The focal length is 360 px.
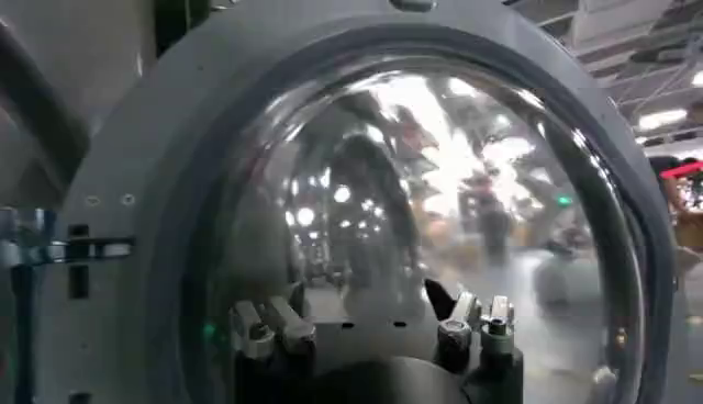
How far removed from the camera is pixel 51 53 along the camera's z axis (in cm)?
25.4

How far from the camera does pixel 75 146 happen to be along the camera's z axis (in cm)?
26.1

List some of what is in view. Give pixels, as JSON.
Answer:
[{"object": "door", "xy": [144, 166]}]

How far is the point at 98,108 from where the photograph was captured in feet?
0.920

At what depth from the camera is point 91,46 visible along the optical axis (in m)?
0.284

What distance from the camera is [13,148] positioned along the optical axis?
0.777 feet

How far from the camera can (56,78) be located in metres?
0.255

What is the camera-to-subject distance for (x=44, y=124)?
9.79 inches
